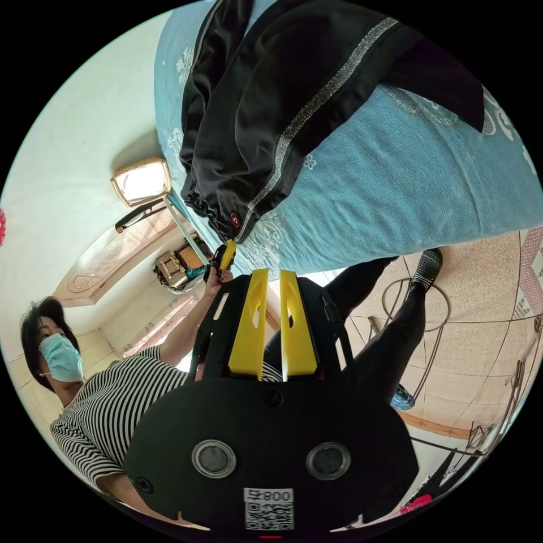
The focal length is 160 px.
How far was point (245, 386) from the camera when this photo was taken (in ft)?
0.156

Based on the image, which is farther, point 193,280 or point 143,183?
point 193,280

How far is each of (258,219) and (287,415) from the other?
1.454 feet

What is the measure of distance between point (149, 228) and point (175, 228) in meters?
0.581

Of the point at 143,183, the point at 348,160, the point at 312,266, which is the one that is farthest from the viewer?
the point at 143,183

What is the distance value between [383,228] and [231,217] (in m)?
0.467

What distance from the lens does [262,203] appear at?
35.4 cm

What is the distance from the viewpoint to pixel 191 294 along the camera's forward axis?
11.024 ft

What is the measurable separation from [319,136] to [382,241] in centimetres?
17.7

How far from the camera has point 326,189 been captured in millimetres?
224

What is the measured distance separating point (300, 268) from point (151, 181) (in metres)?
1.238

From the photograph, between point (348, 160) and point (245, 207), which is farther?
point (245, 207)

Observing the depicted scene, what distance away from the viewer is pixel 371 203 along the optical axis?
18.3 centimetres

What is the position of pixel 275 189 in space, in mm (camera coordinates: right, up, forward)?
(4, 177, 299)

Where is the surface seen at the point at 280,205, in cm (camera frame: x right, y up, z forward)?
(1.5, 15.4, 32.7)

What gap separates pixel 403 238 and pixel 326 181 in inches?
5.60

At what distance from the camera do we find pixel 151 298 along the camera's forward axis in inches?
115.68

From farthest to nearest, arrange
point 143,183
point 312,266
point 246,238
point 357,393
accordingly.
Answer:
1. point 143,183
2. point 246,238
3. point 312,266
4. point 357,393

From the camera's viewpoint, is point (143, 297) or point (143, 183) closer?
point (143, 183)

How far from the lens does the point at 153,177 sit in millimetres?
802

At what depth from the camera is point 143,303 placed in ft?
9.304

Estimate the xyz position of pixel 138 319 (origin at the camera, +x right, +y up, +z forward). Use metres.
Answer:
(-3.028, -0.971, 2.736)

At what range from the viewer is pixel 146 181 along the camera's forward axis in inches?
30.90
